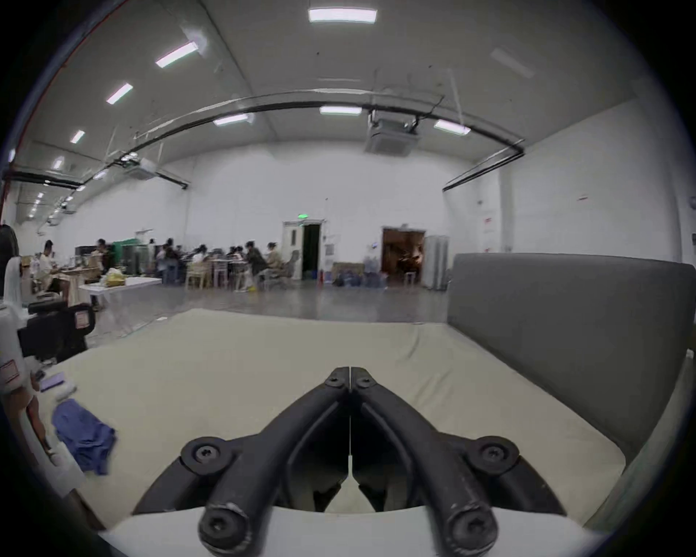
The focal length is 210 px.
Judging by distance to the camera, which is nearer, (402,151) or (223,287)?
(402,151)

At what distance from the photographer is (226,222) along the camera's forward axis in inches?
266.47

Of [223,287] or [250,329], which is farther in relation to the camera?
[223,287]

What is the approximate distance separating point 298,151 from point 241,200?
278.3cm

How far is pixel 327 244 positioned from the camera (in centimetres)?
692.0

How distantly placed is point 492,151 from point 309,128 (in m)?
6.701

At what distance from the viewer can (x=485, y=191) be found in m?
6.651

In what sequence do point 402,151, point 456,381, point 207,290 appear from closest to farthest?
point 456,381
point 402,151
point 207,290

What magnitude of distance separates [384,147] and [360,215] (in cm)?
331.8

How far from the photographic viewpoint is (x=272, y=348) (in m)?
0.901

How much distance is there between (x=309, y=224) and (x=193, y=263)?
407.0 centimetres

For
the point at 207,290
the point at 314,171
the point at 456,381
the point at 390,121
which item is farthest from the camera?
the point at 314,171

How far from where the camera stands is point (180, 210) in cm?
655.1

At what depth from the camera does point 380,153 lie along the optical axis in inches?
158.07

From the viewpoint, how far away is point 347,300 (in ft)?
15.195

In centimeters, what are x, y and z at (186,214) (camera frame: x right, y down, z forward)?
(-669.0, -265.4, 658.9)

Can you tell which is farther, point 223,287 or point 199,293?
point 223,287

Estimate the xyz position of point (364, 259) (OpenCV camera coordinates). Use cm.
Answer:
(56.3, -65.2, 715.3)

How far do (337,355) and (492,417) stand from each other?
2.179 ft

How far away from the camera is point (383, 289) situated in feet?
20.749

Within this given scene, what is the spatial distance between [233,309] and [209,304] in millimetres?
592

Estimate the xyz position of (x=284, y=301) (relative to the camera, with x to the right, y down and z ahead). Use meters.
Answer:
(-1.304, 0.477, 4.132)

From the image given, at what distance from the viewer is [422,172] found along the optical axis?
6.902 meters
